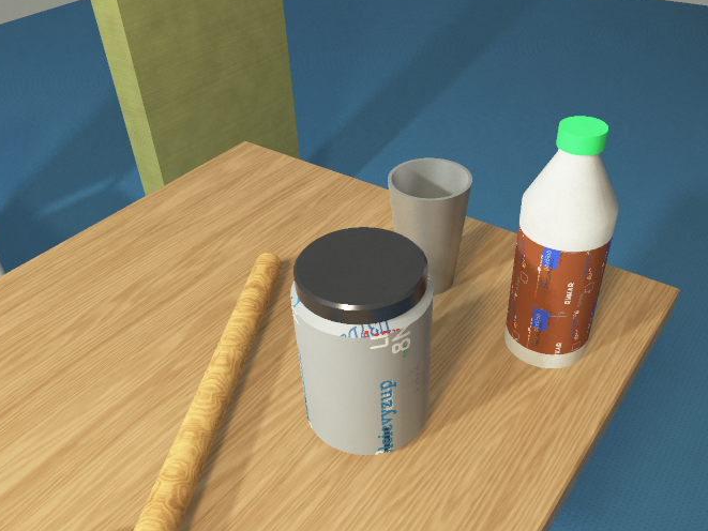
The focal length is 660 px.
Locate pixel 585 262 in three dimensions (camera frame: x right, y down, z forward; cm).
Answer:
(15.7, -0.2, 44.7)

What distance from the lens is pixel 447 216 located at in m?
0.526

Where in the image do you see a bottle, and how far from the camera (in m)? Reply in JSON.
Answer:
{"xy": [561, 249], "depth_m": 0.442}

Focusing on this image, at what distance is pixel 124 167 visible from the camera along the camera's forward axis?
2.753 m

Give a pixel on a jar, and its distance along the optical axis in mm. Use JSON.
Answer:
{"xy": [364, 337], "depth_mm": 379}

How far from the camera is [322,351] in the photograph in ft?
1.298

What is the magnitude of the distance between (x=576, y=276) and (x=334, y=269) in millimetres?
174

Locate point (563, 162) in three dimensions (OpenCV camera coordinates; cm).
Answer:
(13.6, -6.7, 42.7)

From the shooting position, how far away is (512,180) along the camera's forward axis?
8.274 ft

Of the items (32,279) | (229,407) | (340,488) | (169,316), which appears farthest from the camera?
(32,279)

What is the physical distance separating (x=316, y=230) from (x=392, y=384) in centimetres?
29.4

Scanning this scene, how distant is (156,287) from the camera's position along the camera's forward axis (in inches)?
24.08

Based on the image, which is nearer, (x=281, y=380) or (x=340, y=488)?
(x=340, y=488)

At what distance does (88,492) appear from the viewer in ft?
1.439

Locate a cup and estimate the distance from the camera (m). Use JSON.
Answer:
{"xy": [432, 215], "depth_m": 0.522}

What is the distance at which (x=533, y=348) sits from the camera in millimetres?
502

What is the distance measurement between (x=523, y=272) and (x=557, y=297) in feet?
0.096

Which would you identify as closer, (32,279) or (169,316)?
(169,316)

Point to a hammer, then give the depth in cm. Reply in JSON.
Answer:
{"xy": [174, 480], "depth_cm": 41.4}

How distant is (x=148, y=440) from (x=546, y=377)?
299 mm

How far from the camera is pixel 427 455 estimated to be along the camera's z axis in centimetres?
45.0
